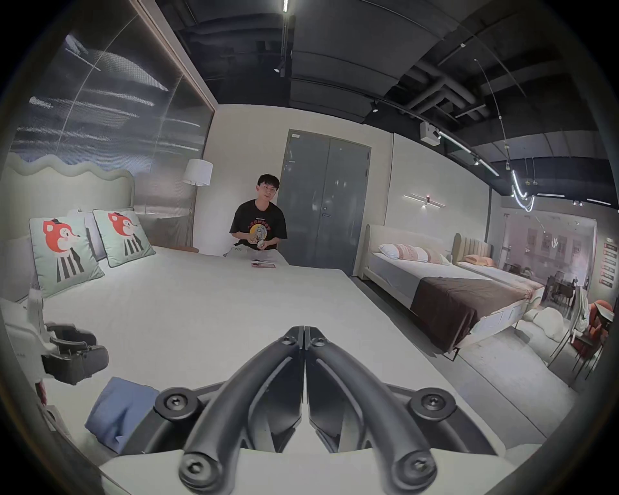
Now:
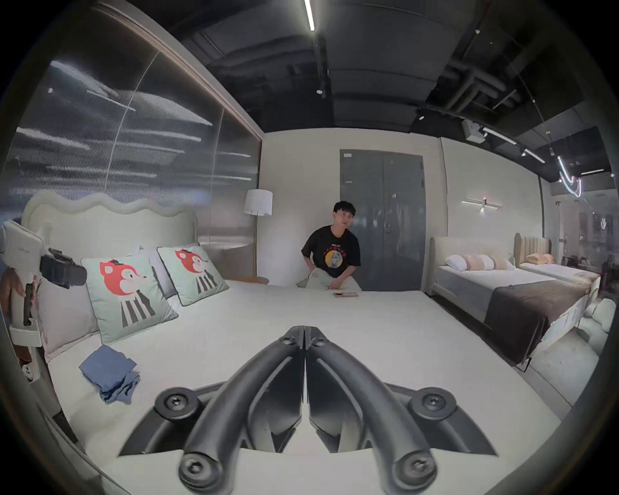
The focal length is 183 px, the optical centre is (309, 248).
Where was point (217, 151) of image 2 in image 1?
[165, 118]
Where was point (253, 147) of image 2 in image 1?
[205, 117]
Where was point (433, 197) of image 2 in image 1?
[374, 187]
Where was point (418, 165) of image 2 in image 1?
[365, 155]
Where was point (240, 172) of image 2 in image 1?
[187, 141]
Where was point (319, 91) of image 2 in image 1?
[277, 69]
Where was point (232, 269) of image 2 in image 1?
[167, 238]
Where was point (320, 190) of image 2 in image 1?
[262, 167]
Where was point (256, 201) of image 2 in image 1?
[196, 171]
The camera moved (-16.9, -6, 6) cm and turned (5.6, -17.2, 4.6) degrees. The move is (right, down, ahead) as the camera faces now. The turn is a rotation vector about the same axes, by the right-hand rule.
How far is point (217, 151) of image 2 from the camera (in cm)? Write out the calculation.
Match in image 1: (165, 118)
Lens distortion: too large to triangulate
Depth ~ 180.3 cm
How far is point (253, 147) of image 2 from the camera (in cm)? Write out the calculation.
Match in image 1: (205, 117)
Lens distortion: too large to triangulate
Depth ~ 268.8 cm
